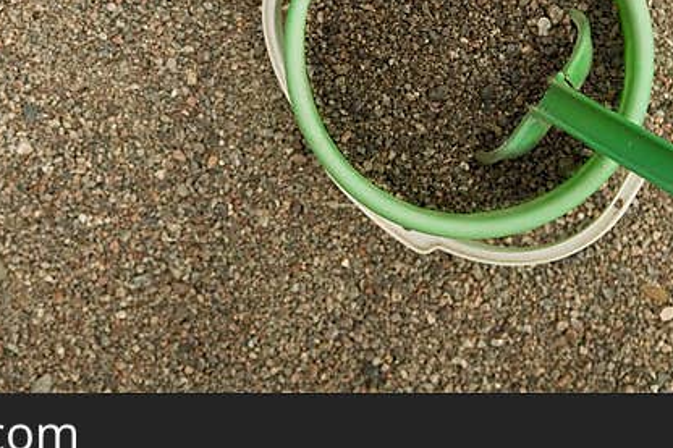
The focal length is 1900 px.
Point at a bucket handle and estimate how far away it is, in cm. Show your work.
Position in the image: (410, 235)
Endpoints: (261, 15), (562, 257)
Apparent size = √((562 − 261)² + (257 − 15)²) = 386 px
Real size ≈ 18.6 cm
Distance from the camera = focal length × real size / apparent size = 1900 × 18.6 / 386 = 91.6 cm
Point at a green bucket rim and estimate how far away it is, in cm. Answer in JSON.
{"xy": [631, 54], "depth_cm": 88.0}
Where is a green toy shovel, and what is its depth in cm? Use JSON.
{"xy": [626, 143], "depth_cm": 83.1}
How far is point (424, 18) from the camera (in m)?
0.961
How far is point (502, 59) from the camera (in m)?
0.962
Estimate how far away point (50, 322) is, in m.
0.941
